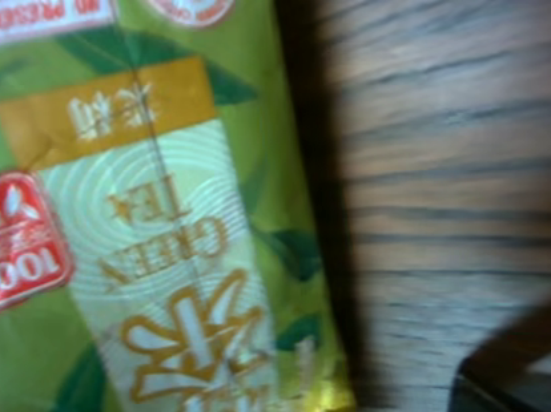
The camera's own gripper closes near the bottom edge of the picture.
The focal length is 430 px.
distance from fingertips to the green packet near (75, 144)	0.06 m.
